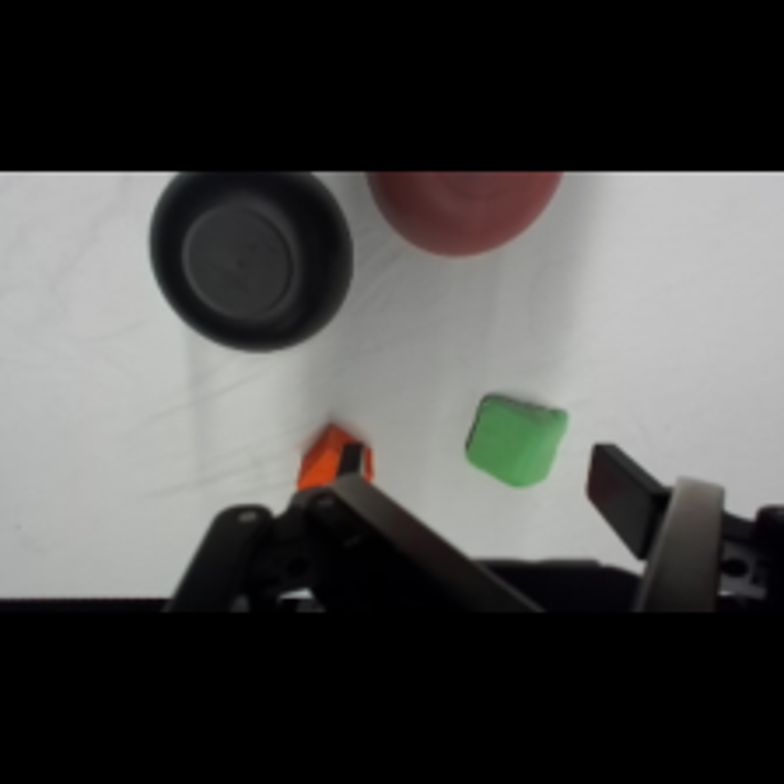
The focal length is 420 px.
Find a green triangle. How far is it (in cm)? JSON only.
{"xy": [516, 439], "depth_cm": 42.9}
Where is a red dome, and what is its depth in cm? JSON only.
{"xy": [463, 208], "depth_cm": 35.7}
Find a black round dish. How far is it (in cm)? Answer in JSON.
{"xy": [253, 260], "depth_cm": 32.8}
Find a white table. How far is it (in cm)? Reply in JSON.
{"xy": [701, 316], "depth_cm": 44.1}
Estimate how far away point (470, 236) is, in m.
0.365
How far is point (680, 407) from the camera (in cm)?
47.7
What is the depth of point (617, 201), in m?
0.395
